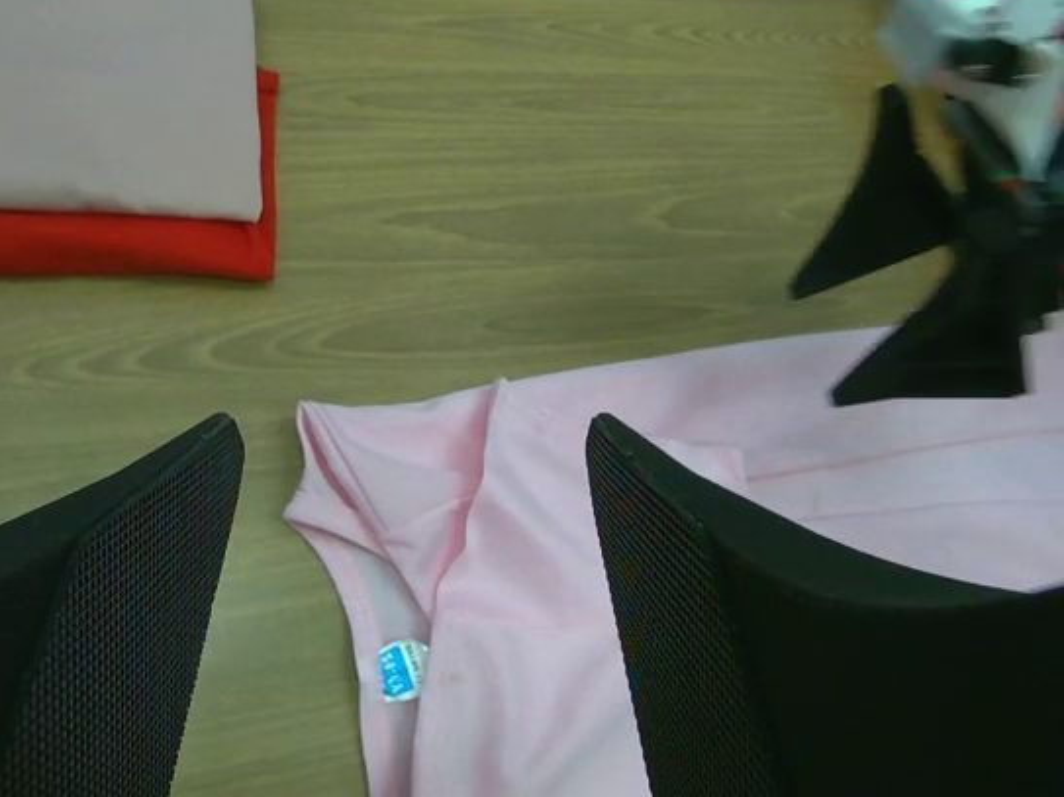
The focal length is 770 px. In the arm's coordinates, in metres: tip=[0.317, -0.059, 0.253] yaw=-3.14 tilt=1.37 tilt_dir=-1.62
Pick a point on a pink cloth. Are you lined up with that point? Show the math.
Pink cloth: pixel (443, 508)
Spot straight below the gripper: (305, 613)
Error right in the picture ≈ 0.061 m
Error up in the picture ≈ 0.049 m
Picture right, in the arm's axes = (cos(yaw), sin(yaw)) = (cos(-3.14), sin(-3.14)) = (-1.000, -0.002)
Picture up, in the arm's axes = (-sin(yaw), cos(yaw)) = (0.002, -1.000)
Move = error right × picture right + error up × picture up = 0.061 × (-1.000, -0.002) + 0.049 × (0.002, -1.000) = (-0.061, -0.049) m
Target = tip + move = (0.317, -0.059) + (-0.061, -0.049) = (0.256, -0.108) m
Length of the move = √((-0.061)² + (-0.049)²) = 0.078 m
Lined up (within 0.02 m)? 0.078 ≥ 0.02, so no
